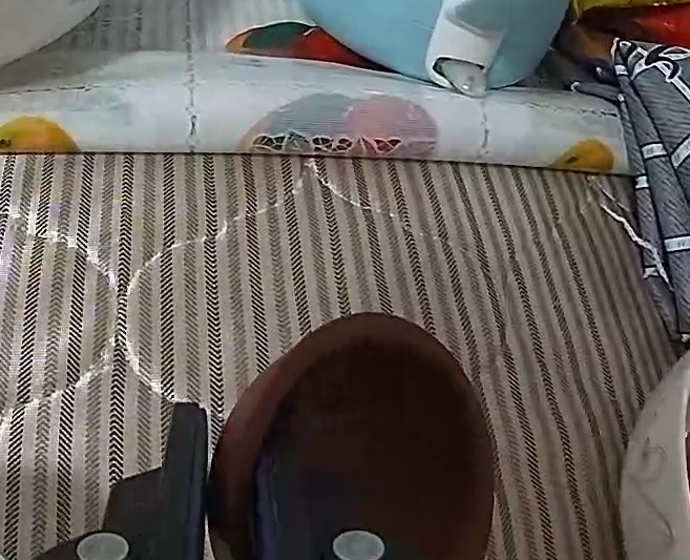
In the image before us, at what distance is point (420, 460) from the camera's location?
0.138 m

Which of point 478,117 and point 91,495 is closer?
point 91,495

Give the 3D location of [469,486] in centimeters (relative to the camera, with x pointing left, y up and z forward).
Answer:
(-2.9, -4.5, 13.7)

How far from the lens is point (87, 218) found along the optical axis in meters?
0.226

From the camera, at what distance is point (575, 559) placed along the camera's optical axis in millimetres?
208

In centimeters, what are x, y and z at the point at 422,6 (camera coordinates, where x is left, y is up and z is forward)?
(-3.8, 11.9, 26.7)

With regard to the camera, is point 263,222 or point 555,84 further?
point 555,84

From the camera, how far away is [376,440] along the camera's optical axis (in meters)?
0.136

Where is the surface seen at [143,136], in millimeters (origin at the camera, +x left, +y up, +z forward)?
(76, 55, 234)

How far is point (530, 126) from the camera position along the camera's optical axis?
0.279 meters

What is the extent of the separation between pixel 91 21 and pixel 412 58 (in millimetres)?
157

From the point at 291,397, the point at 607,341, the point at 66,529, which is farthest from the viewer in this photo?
the point at 607,341

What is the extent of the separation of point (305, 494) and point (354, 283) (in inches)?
6.08

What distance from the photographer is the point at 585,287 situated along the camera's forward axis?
10.81 inches

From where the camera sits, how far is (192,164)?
0.251 m

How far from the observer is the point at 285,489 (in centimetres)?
9.2

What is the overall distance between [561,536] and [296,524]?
0.539 ft

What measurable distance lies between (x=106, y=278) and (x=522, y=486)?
16.6 centimetres

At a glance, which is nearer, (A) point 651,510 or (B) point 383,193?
(A) point 651,510

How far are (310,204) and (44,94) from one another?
0.375 feet

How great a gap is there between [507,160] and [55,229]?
19.6 centimetres

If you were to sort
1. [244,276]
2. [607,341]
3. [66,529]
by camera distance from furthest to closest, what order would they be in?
[607,341] → [244,276] → [66,529]

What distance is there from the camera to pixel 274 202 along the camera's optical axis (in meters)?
0.253
